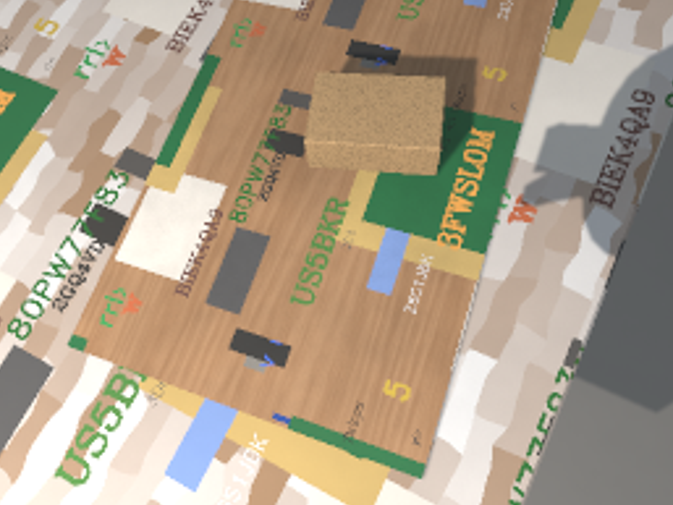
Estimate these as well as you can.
<question>Please determine how far apart the box @ 375,121 and the spot at 344,22 are. (Unit: centimetres)</question>
<answer>Somewhere around 10.5 centimetres.</answer>
<question>what depth is the box @ 375,121 at
(Unit: centimetres)</question>
<answer>It's 33.4 centimetres away.</answer>
<question>Who's closer to the camera, the spot at 506,95 or the spot at 205,474?</question>
<answer>The spot at 205,474 is nearer the lens.</answer>
<question>The spot at 341,446 is less than 71 centimetres from camera, true? (Y/N)</question>
<answer>Y</answer>
<question>how about the spot at 598,375, is it farther than 50 centimetres from the camera
(Y/N)</question>
<answer>Y</answer>
<question>What is the depth value of the spot at 585,276? (Unit: centimetres)</question>
<answer>I'd say 32.9 centimetres.</answer>
<question>Could you estimate how far the spot at 344,22 is from the camera? (Unit: centimetres)</question>
<answer>Roughly 39.9 centimetres.</answer>
